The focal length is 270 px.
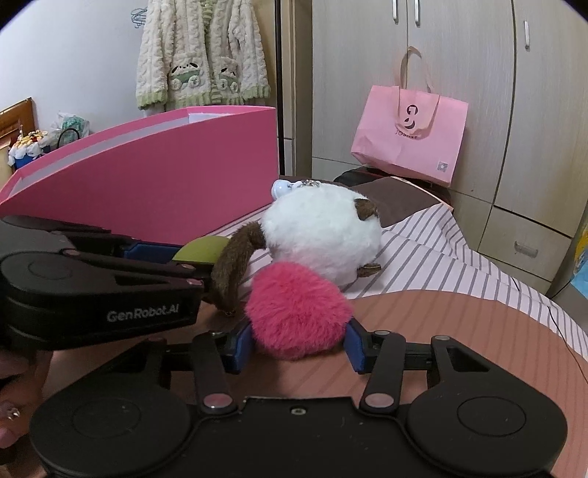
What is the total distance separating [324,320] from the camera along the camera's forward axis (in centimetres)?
12.8

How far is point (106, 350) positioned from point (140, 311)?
0.101 m

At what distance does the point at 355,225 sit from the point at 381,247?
3.43 inches

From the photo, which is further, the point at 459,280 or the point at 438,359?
the point at 459,280

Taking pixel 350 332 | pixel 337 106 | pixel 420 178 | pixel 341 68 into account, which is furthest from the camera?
pixel 337 106

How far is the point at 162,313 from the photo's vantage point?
0.098 metres

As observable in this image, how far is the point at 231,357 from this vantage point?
0.318 ft

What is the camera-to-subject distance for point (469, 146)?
667 millimetres

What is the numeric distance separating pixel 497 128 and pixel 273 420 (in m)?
0.908

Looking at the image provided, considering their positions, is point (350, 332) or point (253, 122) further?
point (253, 122)

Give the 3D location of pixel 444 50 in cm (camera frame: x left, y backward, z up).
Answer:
(-43.9, -54.6, 62.6)

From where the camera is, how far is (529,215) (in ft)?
2.110

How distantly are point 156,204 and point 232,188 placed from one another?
83mm

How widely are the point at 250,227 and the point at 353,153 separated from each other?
69.3cm

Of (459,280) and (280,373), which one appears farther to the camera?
(459,280)

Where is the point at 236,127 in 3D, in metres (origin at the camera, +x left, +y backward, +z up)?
(0.057, -0.229, 0.124)

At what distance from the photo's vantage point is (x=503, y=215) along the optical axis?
0.704 meters

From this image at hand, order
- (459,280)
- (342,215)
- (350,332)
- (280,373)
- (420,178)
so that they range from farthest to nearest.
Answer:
(420,178) → (459,280) → (342,215) → (280,373) → (350,332)

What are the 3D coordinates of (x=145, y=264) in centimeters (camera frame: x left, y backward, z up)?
(6.8, -11.0, -0.2)

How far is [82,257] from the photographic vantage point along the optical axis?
0.289 ft

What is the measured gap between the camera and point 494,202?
0.706 m

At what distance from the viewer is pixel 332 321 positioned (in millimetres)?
128

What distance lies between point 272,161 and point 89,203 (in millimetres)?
192
